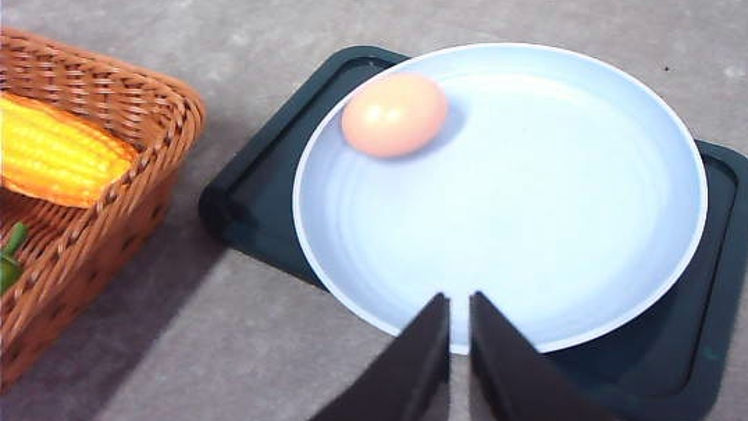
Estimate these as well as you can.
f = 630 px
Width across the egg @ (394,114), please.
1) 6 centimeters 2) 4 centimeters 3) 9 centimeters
1
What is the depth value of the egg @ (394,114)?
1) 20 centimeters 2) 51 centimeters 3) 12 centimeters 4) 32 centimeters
4
